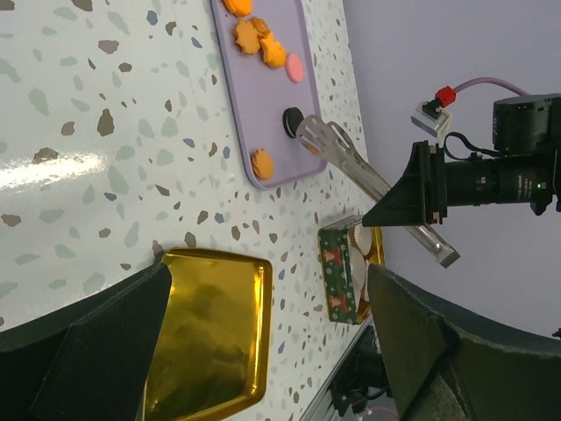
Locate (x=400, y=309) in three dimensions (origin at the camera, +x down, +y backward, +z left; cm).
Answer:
(3.0, -10.7, -3.6)

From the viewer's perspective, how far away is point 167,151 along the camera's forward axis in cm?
34.6

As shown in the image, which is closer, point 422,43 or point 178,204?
point 178,204

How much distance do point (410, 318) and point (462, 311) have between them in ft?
0.047

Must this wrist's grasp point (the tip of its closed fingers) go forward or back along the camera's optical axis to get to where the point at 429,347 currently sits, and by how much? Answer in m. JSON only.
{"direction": "back", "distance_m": 0.062}

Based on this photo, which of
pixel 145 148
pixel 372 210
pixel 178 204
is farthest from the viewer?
pixel 372 210

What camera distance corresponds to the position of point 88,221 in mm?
278

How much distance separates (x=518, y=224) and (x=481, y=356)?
0.799m

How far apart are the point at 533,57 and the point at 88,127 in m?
0.753

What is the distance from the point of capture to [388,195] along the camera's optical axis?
16.95 inches

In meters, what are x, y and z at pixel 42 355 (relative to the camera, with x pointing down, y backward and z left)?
(0.029, -0.069, 0.050)

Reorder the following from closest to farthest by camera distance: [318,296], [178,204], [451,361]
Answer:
[451,361], [178,204], [318,296]

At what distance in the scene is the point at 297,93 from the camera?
1.826 feet

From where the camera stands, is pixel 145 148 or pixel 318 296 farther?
pixel 318 296

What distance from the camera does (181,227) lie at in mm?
354

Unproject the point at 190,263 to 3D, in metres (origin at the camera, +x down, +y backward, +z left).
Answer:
(0.053, -0.359, 0.100)

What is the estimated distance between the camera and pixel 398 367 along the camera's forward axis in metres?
0.109

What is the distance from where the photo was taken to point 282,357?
485 millimetres

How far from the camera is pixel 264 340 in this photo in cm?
43.8

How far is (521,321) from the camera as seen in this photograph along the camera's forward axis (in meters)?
0.767

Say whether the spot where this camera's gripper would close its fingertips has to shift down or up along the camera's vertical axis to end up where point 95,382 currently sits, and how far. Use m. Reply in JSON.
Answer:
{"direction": "down", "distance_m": 0.020}

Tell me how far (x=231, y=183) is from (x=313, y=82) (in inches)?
10.98

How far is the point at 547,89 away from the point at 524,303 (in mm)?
452

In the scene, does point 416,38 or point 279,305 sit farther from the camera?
point 416,38

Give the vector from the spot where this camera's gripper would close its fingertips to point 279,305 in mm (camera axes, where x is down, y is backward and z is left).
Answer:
(107, -338, 2)

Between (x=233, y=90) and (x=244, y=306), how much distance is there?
26.6 centimetres

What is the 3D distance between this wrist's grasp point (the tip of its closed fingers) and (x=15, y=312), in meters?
0.203
